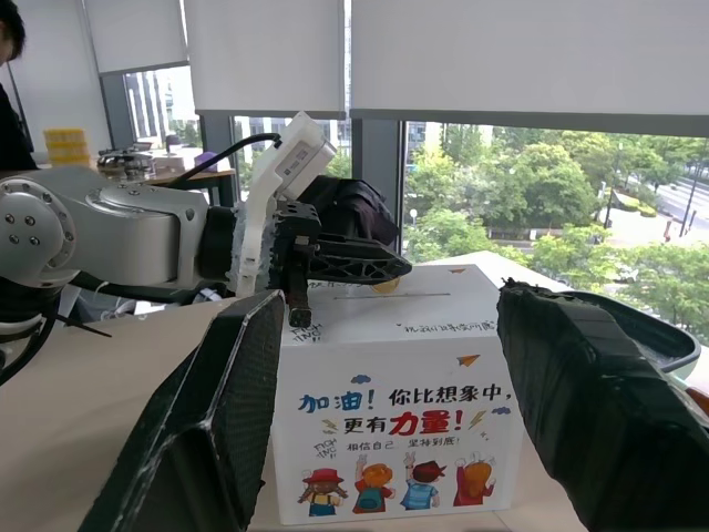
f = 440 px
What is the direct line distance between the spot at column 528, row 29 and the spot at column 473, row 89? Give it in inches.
approximately 4.9in

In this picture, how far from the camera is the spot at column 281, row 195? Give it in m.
approximately 0.257m

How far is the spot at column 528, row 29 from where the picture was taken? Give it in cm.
approximately 65.9cm

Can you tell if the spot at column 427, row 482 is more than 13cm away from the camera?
yes

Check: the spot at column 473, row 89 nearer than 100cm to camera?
yes

